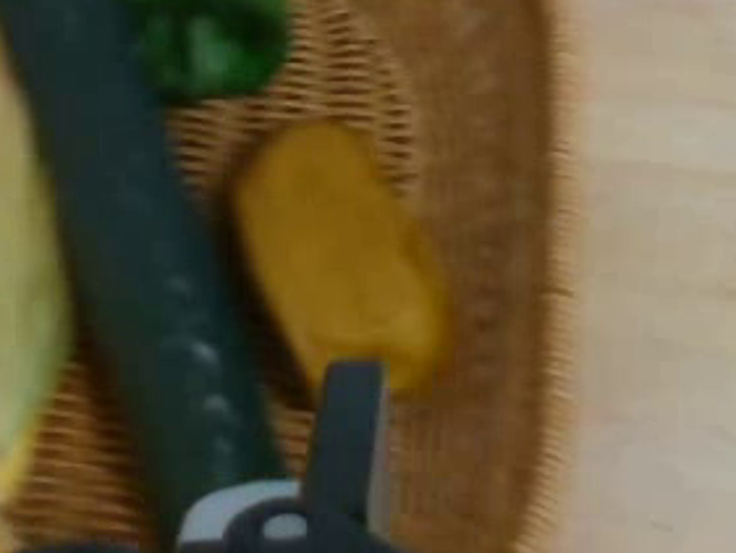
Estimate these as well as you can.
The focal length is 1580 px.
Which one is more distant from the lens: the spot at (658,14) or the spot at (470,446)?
The spot at (658,14).
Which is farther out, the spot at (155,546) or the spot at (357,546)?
The spot at (155,546).
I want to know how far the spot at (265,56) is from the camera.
52.6 centimetres.
